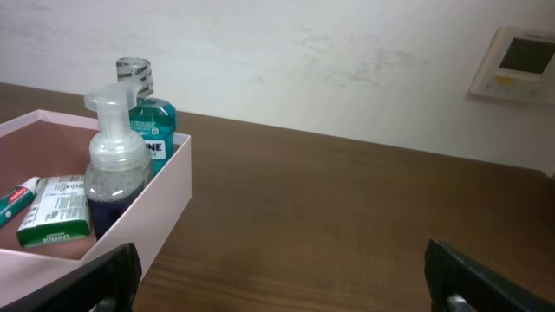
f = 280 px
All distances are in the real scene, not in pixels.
Pixel column 163, row 14 and pixel column 383, row 144: distance? No need to be exact. Answer: approx. 53 cm
Distance from pixel column 371, row 172 to pixel column 453, row 33? No need to be exact. Answer: approx. 29 cm
How far does the camera sit from pixel column 453, row 33? No need to be exact. Answer: approx. 51 cm
Estimate depth: pixel column 177, row 108. No need to be exact. Answer: approx. 63 cm
Is pixel column 383, row 144 less than 100 cm from the camera? (Y/N) Answer: Y
What is the depth value of pixel column 163, row 14? No need to be exact. Answer: approx. 54 cm
I wonder if pixel column 155, row 80 is further away from the camera than pixel column 32, row 282. (Y/N) Answer: Y
What distance is pixel column 371, row 172 from the camera at? No need to be exact. Answer: approx. 50 cm
